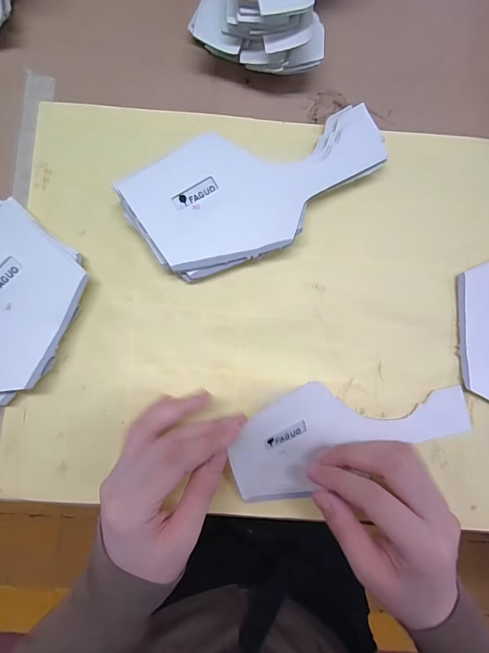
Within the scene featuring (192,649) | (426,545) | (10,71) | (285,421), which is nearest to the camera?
(426,545)

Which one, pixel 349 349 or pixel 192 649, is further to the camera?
pixel 192 649

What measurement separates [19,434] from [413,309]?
1.071 ft

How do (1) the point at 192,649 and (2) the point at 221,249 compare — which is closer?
(2) the point at 221,249

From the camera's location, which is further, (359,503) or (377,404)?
(377,404)

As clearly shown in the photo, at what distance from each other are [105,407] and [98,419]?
0.010 meters

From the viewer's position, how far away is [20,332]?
0.860 ft

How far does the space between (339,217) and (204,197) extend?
0.109 metres

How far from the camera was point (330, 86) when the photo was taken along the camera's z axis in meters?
0.298

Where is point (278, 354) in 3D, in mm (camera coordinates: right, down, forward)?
(27, 22, 287)

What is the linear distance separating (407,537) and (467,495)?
0.354 ft

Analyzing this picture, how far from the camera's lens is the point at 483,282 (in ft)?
0.942

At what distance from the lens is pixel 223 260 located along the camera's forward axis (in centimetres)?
27.1

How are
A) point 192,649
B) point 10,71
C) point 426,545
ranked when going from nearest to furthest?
point 426,545, point 10,71, point 192,649

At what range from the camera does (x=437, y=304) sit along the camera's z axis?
0.290 metres

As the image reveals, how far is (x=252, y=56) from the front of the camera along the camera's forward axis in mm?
269

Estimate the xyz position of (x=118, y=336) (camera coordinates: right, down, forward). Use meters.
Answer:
(-0.099, 0.008, 0.284)

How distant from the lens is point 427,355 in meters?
0.288

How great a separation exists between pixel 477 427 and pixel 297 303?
17.4cm

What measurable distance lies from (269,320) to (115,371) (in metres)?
0.128

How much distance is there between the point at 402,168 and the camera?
0.958 ft

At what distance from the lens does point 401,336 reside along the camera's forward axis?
28.8 centimetres

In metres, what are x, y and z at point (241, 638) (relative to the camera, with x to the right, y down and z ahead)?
(-0.003, 0.279, 0.322)
